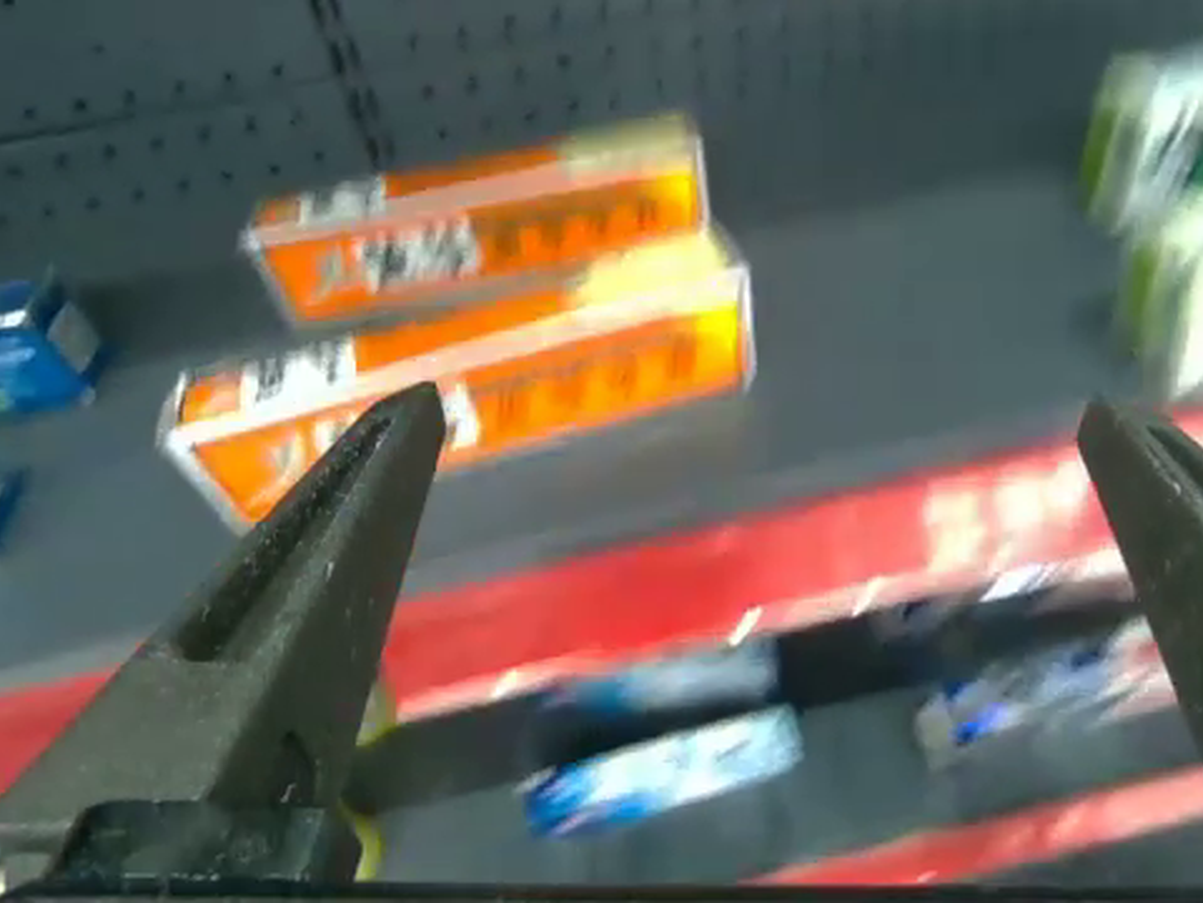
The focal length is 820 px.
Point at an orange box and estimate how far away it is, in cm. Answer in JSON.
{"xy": [560, 359], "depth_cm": 28.6}
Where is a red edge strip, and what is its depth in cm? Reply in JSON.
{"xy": [800, 565], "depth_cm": 28.6}
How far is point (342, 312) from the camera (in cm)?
37.3
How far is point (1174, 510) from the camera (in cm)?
10.0
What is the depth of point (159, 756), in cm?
6.8
